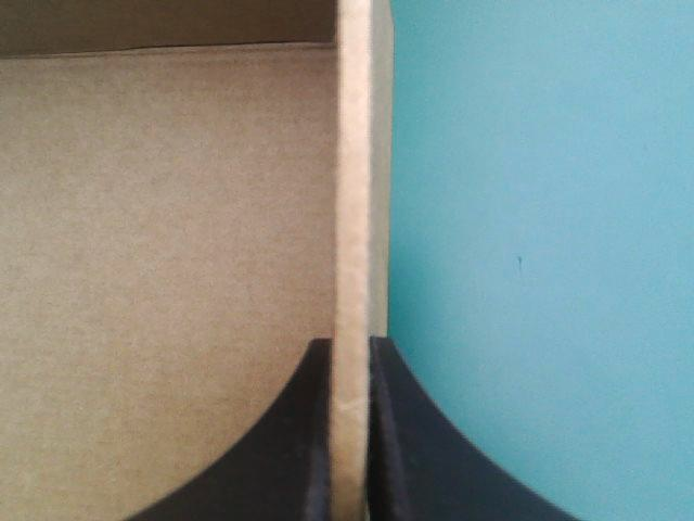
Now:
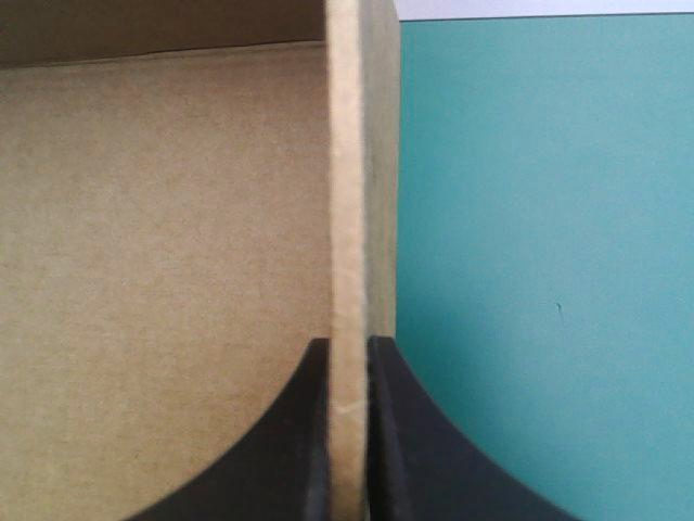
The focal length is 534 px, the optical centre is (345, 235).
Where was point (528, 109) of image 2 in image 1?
[497, 43]
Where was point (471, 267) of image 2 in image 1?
[412, 211]
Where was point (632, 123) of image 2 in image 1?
[607, 70]
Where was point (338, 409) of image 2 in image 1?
moved
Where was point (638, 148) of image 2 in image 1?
[609, 98]
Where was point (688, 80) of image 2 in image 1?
[671, 31]
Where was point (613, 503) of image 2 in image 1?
[536, 480]
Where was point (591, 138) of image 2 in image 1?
[561, 82]
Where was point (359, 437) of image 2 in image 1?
moved
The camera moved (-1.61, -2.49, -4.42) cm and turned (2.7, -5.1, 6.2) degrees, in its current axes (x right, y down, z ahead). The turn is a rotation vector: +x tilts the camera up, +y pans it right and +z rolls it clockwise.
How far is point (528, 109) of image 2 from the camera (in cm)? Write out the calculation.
Same point in image 1: (497, 43)
Lens distortion: small
Corrected for the turn = (497, 43) rotated by (-2.7, 5.1, -6.2) degrees = (526, 48)
Disparity in y = 48 - 109 = -61 px
Pixels from centre = 48 - 235 = -187 px
Depth = (focal length * move down - pixels from centre * move ahead) / disparity = (534 * (-2.49) - (-187) * (-4.42)) / (-61) = (-1329.66 - 826.54) / (-61) = -2156.2 / (-61) = 35.3 cm
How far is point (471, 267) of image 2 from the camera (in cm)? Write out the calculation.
Same point in image 1: (412, 211)
Lens distortion: small
Corrected for the turn = (412, 211) rotated by (-2.7, 5.1, -6.2) degrees = (459, 226)
Disparity in y = 226 - 267 = -41 px
Pixels from centre = 226 - 235 = -9 px
Depth = (focal length * move down - pixels from centre * move ahead) / disparity = (534 * (-2.49) - (-9) * (-4.42)) / (-41) = (-1329.66 - 39.78) / (-41) = -1369.44 / (-41) = 33.4 cm
